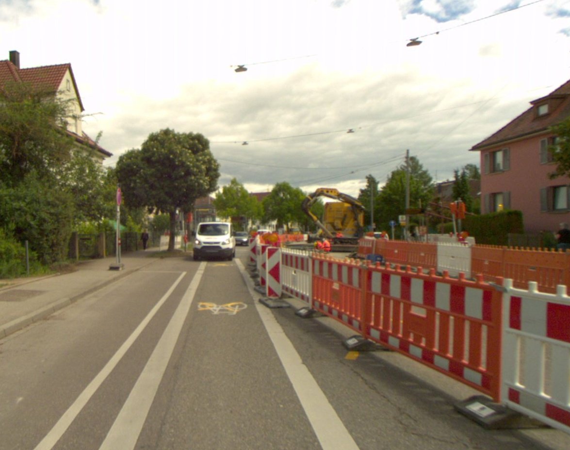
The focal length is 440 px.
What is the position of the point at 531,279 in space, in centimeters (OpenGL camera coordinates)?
(501, -120, -1137)

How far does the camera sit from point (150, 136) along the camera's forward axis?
24.7 m

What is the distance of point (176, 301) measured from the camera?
1011 centimetres

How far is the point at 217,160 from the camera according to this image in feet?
85.3

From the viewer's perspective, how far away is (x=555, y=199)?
3110 centimetres

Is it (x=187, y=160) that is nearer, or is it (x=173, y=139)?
(x=187, y=160)

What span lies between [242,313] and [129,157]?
18132mm

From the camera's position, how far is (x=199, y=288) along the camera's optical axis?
11591 millimetres

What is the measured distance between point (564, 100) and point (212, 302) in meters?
29.6

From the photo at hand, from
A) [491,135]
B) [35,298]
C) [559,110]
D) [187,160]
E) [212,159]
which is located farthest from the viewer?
[491,135]

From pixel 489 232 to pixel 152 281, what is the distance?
23877 mm

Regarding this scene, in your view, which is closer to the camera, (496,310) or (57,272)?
(496,310)

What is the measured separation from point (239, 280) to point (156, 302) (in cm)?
395

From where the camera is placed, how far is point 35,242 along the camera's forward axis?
42.7 feet

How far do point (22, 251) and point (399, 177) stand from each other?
6945 centimetres

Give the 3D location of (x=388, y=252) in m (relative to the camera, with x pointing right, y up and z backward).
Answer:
(3.98, -1.22, -20.78)

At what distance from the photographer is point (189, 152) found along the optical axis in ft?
78.5

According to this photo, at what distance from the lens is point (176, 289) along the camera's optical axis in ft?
37.0

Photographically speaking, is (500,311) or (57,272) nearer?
(500,311)

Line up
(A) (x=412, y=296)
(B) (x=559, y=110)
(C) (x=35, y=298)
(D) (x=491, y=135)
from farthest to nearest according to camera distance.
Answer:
1. (D) (x=491, y=135)
2. (B) (x=559, y=110)
3. (C) (x=35, y=298)
4. (A) (x=412, y=296)

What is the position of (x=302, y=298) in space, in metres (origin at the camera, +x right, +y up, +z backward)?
(0.19, -1.37, -8.53)

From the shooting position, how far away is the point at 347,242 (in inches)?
1299

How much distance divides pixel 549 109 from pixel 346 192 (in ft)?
40.0
